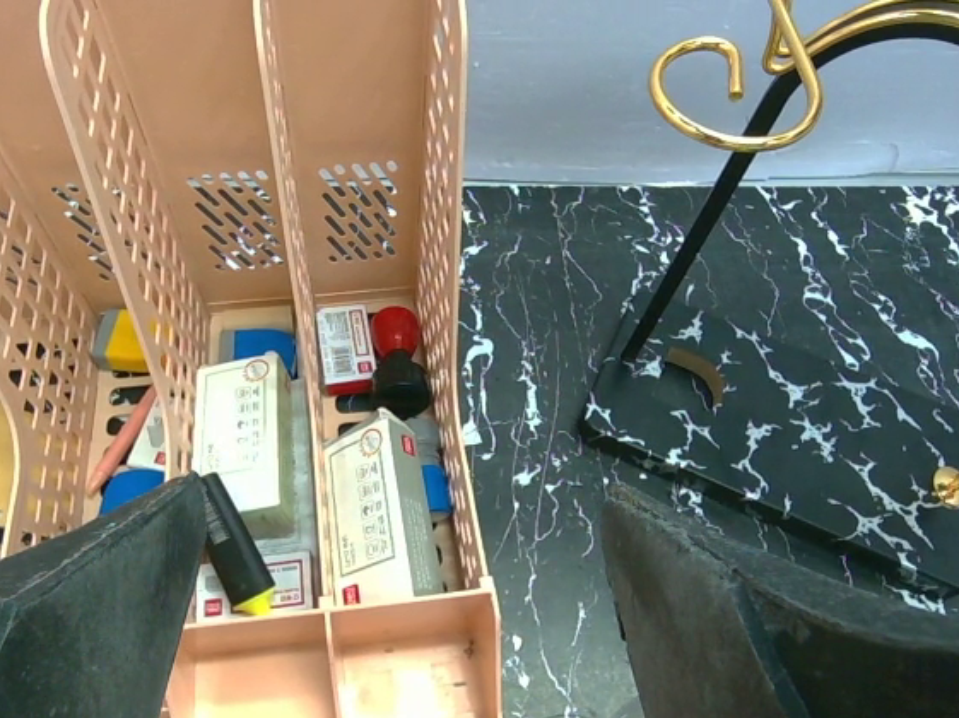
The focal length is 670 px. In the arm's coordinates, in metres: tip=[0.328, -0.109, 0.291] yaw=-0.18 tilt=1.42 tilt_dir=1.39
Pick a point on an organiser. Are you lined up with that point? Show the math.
Organiser: at (212, 166)
Where the gripper would land, going straight down: (385, 695)
Offset right in the picture ≈ -0.112 m
Offset up in the picture ≈ 0.268 m
Picture right, in the arm's axes = (cos(yaw), sin(yaw)) = (cos(-0.18), sin(-0.18)) = (0.984, -0.179)
Picture up, in the arm's axes = (-sin(yaw), cos(yaw)) = (0.179, 0.984)
Move = offset right · picture right + offset up · picture up = -0.112 · (0.984, -0.179) + 0.268 · (0.179, 0.984) = (-0.062, 0.284) m
Goal = tip + move = (0.328, -0.109) + (-0.062, 0.284) = (0.266, 0.175) m
Distance to move = √((-0.062)² + 0.284²) = 0.291 m
Lined up (within 0.02 m)? 0.291 ≥ 0.02, so no
